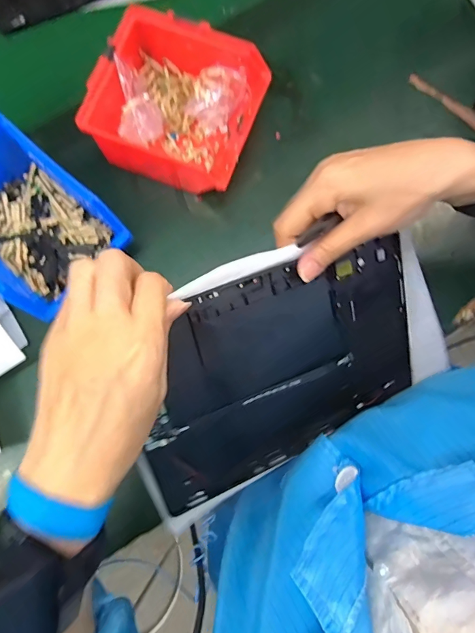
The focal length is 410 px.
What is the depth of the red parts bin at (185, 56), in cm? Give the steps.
Opposite edges: (91, 71), (248, 136)
Physical span ~ 15.3 cm
Span in the image = sqrt((248 - 91)**2 + (136 - 71)**2) = 170 px
Depth = focal length * physical span / span in the image = 410 * 15.3 / 170 = 36.9 cm
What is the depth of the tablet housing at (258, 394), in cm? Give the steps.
Opposite edges: (138, 461), (407, 323)
Physical span ~ 23.8 cm
Span in the image = sqrt((407 - 138)**2 + (461 - 323)**2) = 302 px
Depth = focal length * physical span / span in the image = 410 * 23.8 / 302 = 32.3 cm
